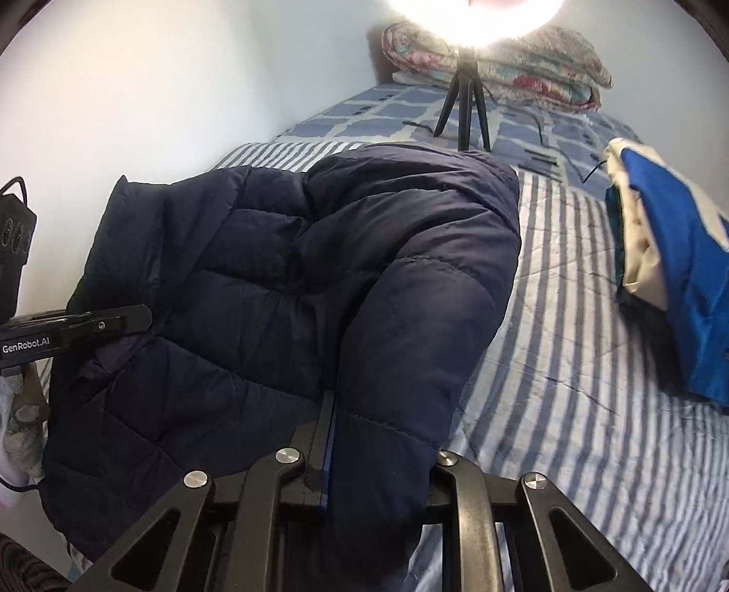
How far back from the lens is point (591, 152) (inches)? Roughly 19.7 in from the viewpoint.
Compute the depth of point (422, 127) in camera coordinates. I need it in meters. Point (422, 127) sits about 0.556 m away.
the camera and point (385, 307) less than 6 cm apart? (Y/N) N
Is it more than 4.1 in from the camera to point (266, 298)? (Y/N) Y
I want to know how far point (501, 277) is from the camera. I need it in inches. Point (501, 277) sits about 5.0 in away.
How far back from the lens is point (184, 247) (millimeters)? Roughly 177 mm from the viewpoint.
